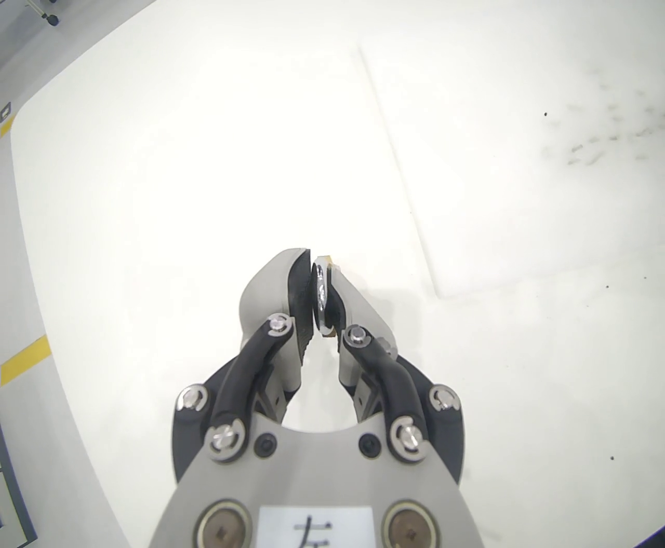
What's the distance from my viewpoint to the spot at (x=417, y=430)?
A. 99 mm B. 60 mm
B
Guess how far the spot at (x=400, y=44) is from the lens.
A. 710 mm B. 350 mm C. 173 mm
C
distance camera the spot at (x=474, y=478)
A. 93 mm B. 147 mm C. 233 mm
B
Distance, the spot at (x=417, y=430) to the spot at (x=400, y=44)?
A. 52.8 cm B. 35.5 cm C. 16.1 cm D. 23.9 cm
D
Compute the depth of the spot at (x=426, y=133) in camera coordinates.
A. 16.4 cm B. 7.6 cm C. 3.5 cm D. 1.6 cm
A
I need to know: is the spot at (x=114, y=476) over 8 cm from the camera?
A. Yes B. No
A
